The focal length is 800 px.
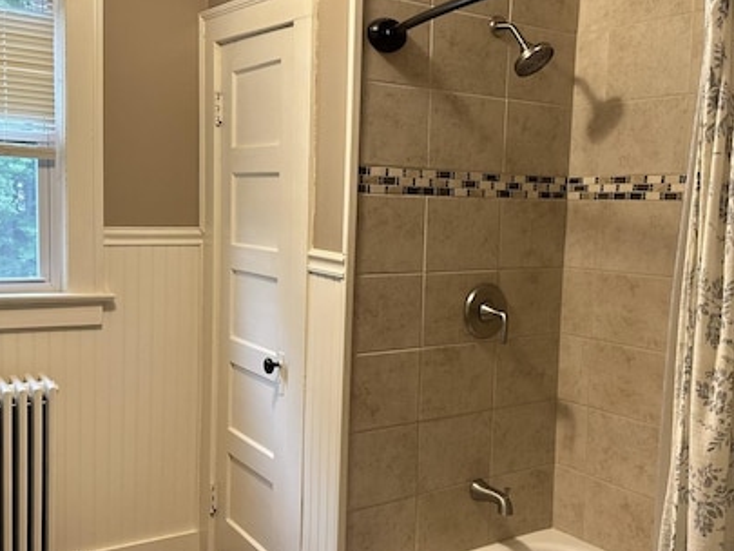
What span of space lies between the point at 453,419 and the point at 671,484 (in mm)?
933

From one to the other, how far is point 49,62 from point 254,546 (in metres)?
1.80

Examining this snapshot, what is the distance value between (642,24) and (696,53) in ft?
0.74

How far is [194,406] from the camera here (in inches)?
122

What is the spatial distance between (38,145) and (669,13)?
2078mm

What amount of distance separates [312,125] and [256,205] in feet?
1.56

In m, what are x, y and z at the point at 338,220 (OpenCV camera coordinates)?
(-0.08, -0.16, 2.25)

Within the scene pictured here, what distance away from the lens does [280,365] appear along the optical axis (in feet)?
8.43

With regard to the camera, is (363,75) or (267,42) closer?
(363,75)

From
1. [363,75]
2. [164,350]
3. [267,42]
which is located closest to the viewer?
[363,75]

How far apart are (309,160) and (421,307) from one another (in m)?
0.54

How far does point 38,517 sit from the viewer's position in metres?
2.66

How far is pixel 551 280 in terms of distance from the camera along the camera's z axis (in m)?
2.66

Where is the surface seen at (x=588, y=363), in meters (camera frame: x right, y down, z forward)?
(0.73, 0.29, 2.61)

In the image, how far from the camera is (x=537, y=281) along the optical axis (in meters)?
2.62

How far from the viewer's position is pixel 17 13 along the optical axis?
2.70m

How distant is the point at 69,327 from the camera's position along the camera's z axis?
2851 mm

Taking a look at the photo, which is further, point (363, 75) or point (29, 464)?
point (29, 464)

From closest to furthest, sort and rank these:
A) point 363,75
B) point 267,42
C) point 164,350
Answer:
point 363,75 < point 267,42 < point 164,350

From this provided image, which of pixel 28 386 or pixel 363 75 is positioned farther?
pixel 28 386

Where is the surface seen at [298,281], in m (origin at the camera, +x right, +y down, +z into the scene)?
(-0.21, 0.02, 2.44)

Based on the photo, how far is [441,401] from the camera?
7.91 ft

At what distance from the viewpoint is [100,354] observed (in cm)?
292
